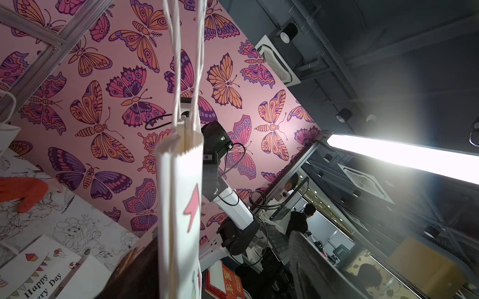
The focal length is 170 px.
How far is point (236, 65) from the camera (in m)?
0.720
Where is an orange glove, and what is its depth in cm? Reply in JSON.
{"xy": [32, 191], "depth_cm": 53.7}
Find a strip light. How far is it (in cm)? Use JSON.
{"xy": [368, 146], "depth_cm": 57.8}
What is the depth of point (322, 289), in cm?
7.3
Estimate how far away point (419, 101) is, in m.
1.641
